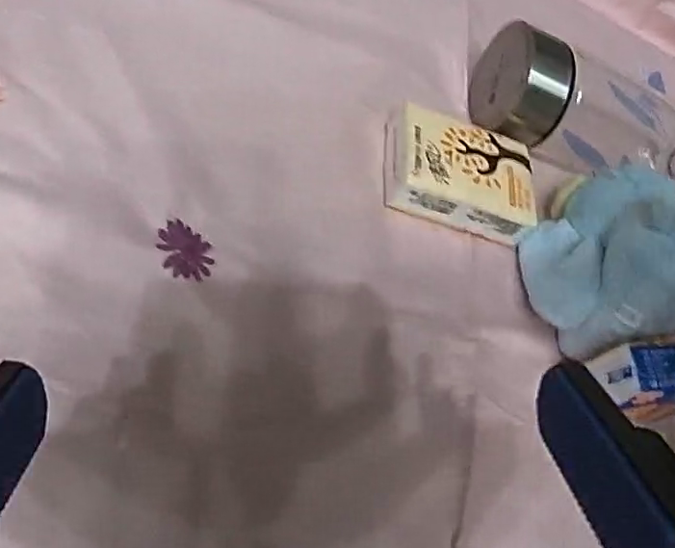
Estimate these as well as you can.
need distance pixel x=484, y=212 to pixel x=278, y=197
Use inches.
~3.7 inches
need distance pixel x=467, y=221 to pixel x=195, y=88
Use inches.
~5.5 inches
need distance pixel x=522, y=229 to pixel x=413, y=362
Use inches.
~3.5 inches
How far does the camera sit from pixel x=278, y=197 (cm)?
24.6 centimeters from the camera.
